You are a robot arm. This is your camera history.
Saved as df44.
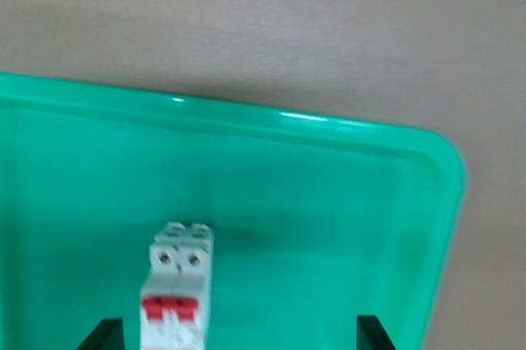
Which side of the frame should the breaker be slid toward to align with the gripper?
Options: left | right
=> right
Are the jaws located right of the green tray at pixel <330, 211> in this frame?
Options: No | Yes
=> No
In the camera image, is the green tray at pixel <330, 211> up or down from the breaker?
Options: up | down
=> up
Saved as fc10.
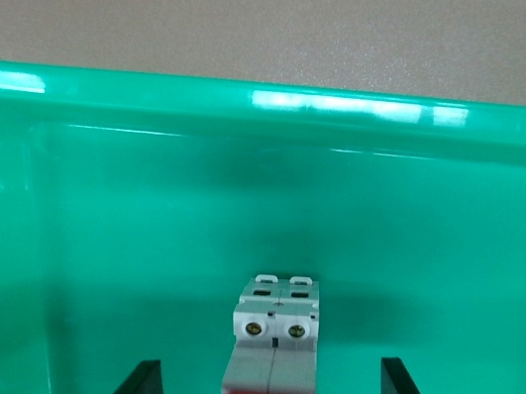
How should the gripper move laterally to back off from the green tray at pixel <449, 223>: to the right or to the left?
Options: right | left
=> left
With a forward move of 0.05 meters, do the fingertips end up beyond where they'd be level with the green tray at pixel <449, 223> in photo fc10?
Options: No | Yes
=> Yes
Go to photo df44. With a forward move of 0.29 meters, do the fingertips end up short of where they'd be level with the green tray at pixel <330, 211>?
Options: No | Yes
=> No
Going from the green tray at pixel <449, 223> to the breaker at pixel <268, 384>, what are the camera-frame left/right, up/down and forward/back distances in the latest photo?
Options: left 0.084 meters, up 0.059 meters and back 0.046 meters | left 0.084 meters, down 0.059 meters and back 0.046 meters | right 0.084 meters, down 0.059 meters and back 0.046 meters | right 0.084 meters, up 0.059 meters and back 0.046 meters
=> left 0.084 meters, down 0.059 meters and back 0.046 meters
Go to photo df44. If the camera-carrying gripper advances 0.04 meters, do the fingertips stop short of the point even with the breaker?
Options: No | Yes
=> Yes
